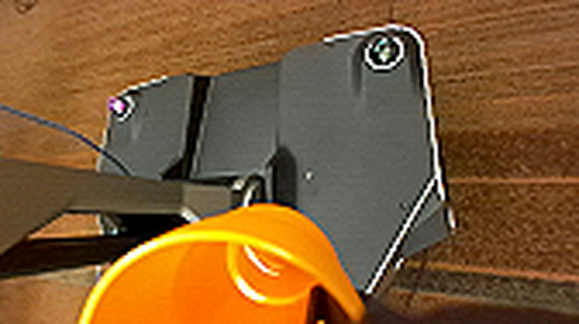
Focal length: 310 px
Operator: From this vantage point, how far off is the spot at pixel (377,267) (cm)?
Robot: 39.4 centimeters
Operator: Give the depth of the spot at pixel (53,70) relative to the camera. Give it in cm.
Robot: 126.6 centimeters
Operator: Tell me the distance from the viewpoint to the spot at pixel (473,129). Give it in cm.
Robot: 66.2 centimeters
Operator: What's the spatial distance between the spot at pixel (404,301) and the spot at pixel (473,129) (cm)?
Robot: 39.5 centimeters
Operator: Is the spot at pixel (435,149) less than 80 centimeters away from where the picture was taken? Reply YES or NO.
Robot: YES
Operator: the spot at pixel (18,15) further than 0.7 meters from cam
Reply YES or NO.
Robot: YES
